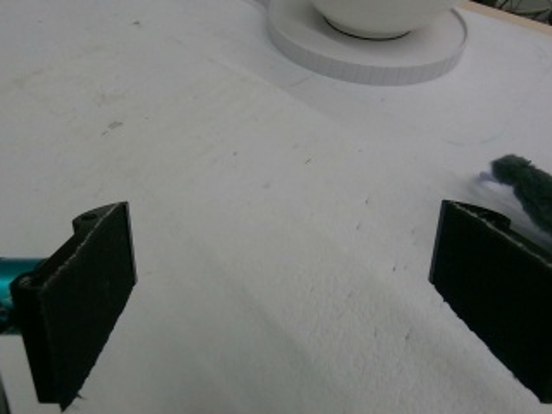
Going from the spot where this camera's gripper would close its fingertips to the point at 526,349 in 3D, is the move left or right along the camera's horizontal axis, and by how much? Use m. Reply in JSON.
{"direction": "right", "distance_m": 0.050}

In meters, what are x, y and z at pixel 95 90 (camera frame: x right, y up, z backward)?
(-0.128, 0.083, -0.256)

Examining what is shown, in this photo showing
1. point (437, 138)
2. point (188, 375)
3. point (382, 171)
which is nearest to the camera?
point (188, 375)

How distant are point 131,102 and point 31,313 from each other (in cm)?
21.8

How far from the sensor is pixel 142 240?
18.2 cm

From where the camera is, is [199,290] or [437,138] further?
[437,138]

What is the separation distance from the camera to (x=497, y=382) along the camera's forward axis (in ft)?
0.512

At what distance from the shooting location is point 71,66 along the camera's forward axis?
275mm

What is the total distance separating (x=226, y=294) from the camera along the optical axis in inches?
6.62

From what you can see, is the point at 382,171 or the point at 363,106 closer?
the point at 382,171

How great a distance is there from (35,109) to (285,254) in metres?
0.196

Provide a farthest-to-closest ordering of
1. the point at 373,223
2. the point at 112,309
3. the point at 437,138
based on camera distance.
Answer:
the point at 437,138 → the point at 373,223 → the point at 112,309

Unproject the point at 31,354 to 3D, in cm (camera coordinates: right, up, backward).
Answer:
(-4.2, -2.5, -6.1)

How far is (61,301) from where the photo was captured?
64 millimetres

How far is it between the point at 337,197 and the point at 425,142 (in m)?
0.080

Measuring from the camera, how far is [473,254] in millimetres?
91

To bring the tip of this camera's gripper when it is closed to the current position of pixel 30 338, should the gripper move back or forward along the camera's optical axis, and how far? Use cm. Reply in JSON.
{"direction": "back", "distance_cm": 5.3}

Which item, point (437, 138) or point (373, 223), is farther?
point (437, 138)

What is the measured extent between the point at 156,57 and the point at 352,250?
0.216 m

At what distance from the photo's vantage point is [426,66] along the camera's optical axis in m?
0.288

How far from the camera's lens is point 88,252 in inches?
2.89

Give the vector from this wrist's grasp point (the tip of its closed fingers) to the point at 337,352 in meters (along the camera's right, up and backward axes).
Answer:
(0.026, -0.054, -0.045)

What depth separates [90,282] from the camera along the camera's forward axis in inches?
2.90

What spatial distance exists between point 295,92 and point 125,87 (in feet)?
0.404

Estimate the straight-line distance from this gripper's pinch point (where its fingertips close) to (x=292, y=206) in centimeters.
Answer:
9.3

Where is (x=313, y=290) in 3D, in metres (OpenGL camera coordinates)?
(0.017, -0.038, -0.174)

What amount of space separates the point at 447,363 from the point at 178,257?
124mm
